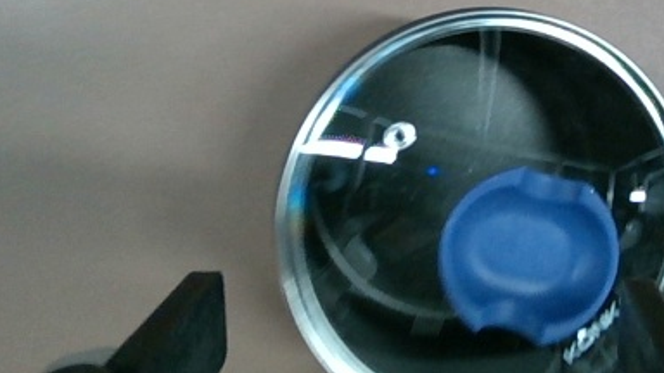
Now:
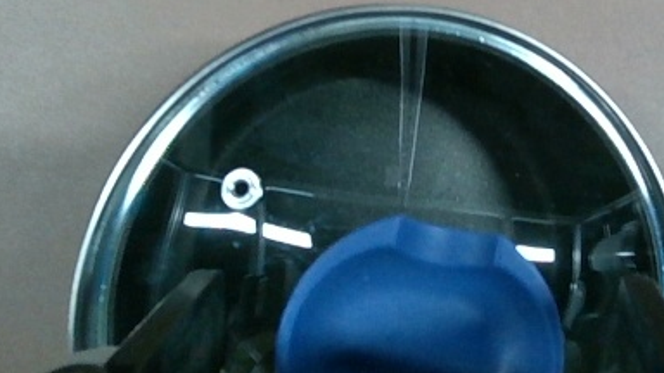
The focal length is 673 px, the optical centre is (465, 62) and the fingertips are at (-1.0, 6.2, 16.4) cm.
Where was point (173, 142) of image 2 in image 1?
[344, 97]
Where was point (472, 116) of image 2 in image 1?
[535, 81]
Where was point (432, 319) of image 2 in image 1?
[536, 234]
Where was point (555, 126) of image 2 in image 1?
[605, 99]
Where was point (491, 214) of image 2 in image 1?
[546, 159]
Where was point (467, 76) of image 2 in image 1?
[541, 55]
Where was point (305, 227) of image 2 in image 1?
[417, 160]
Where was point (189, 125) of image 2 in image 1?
[356, 87]
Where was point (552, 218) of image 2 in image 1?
[592, 165]
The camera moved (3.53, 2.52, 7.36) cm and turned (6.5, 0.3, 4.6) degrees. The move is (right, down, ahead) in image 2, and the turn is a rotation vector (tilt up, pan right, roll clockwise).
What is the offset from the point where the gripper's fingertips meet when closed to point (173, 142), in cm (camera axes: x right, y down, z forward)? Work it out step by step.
Same point in image 1: (344, 97)
Lens distortion: small
Corrected for the turn = (344, 97) rotated by (-6.5, -0.3, -4.6) degrees = (345, 184)
Parallax in x = 345 - 173 = 172 px
Pixels from centre = 345 - 465 = -120 px
Depth = (focal length * move right - pixels from centre * move ahead) / parallax = (673 * 3.53 - (-120) * 7.36) / 172 = (2375.69 - (-883.2)) / 172 = 3258.89 / 172 = 18.9 cm
Right of the camera = (x - centre x) * depth / focal length = (173 - 465) * 18.9 / 673 = -8.2 cm
Down from the camera = (y - centre y) * depth / focal length = (142 - 62) * 18.9 / 673 = 2.2 cm
Offset = (right, down, depth) - fingertips = (-8.2, 2.2, 18.9) - (-1.0, 6.2, 16.4) = (-7.2, -4.0, 2.5) cm
If I closed now, would that point be between the fingertips? no
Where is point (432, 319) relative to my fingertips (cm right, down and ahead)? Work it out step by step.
Same point in image 1: (536, 234)
Lens distortion: small
Corrected for the turn = (536, 234) rotated by (-6.5, -0.3, -4.6) degrees = (552, 311)
Parallax in x = 552 - 432 = 120 px
Pixels from centre = 552 - 465 = 87 px
Depth = (focal length * move right - pixels from centre * move ahead) / parallax = (673 * 3.53 - 87 * 7.36) / 120 = (2375.69 - 640.32) / 120 = 1735.37 / 120 = 14.5 cm
Right of the camera = (x - centre x) * depth / focal length = (432 - 465) * 14.5 / 673 = -0.7 cm
Down from the camera = (y - centre y) * depth / focal length = (319 - 62) * 14.5 / 673 = 5.5 cm
Offset = (right, down, depth) - fingertips = (-0.7, 5.5, 14.5) - (-1.0, 6.2, 16.4) = (0.3, -0.7, -1.9) cm
If I closed now, would that point be between the fingertips? yes
